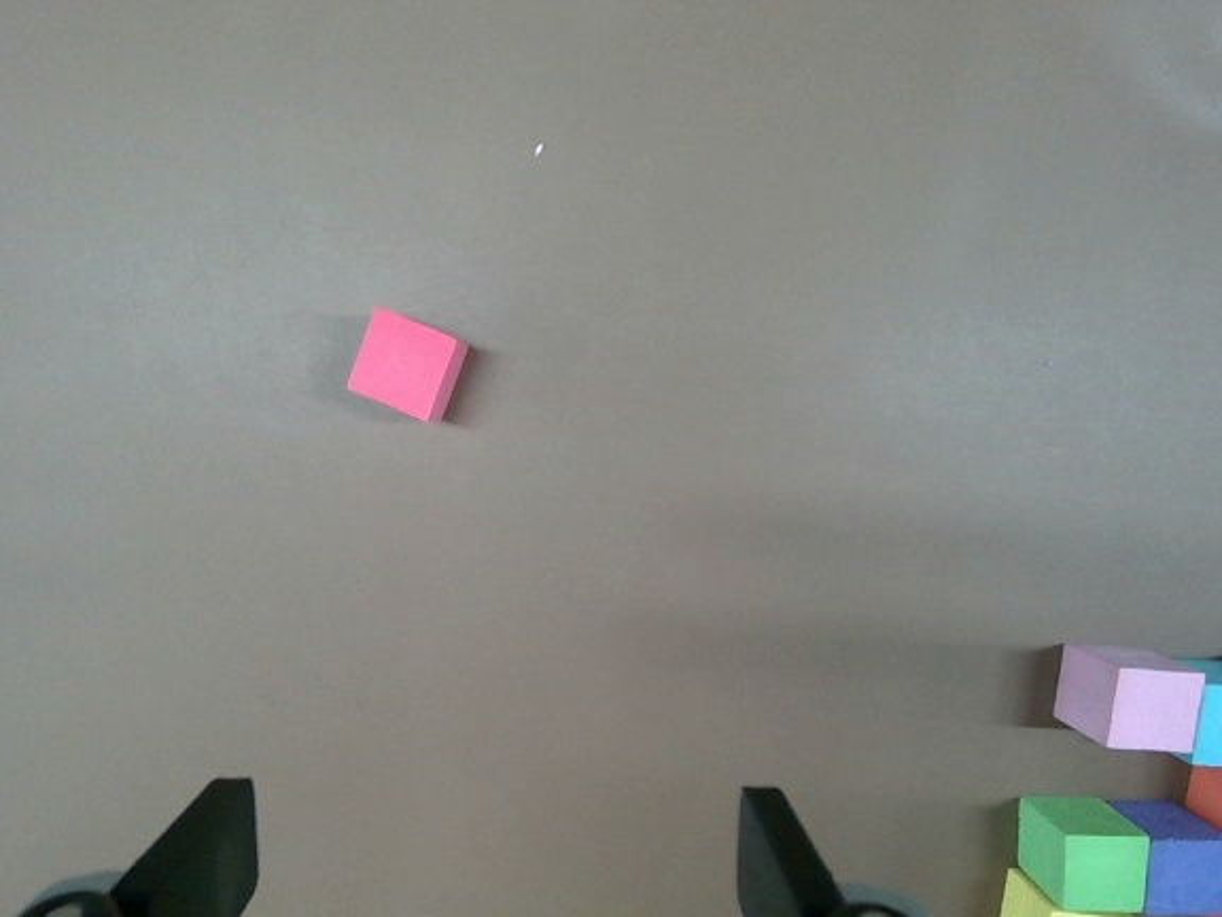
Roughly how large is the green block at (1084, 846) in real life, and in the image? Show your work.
Real span ≈ 8.4 cm
Endpoints: (1084, 797), (1084, 911)
Apparent span = 911 − 797 = 114 px
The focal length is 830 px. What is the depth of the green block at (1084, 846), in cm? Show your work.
Depth = focal length × real span / apparent span = 830 × 8.4 / 114 = 61.2 cm
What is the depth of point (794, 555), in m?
0.623
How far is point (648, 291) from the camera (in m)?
0.600
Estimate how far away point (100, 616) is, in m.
0.638
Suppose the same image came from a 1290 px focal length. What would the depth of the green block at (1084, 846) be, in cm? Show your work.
Depth = focal length × real span / apparent span = 1290 × 8.4 / 114 = 95.1 cm
